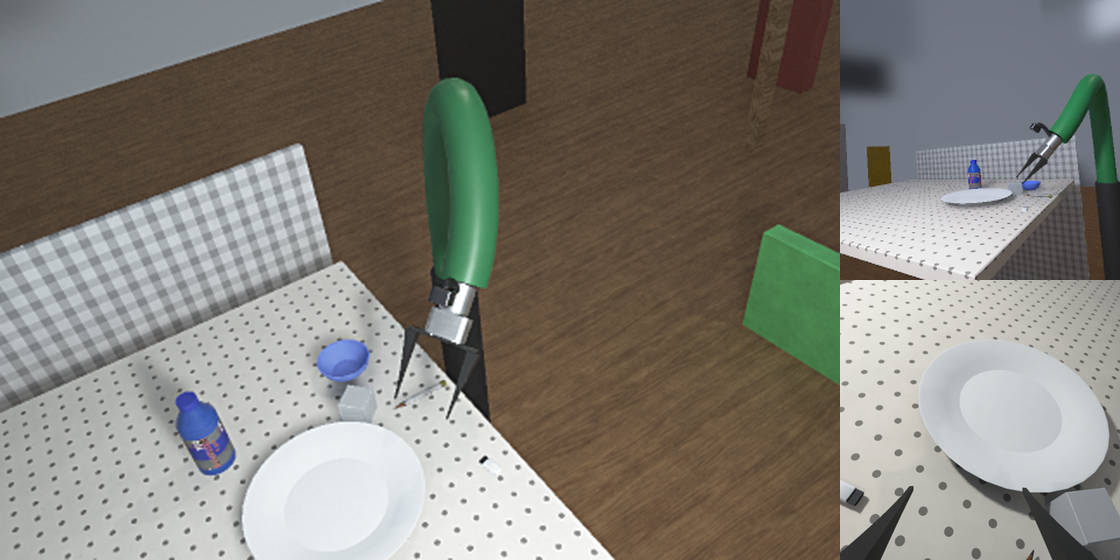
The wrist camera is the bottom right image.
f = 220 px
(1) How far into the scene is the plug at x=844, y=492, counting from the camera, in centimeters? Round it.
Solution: 20cm
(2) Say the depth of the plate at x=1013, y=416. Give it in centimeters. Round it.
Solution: 31cm
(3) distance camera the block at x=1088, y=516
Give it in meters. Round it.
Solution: 0.20m
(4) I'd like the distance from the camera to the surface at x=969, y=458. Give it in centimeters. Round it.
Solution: 24cm
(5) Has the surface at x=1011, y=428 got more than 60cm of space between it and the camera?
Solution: Nope
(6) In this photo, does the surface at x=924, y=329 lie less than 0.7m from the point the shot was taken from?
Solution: Yep
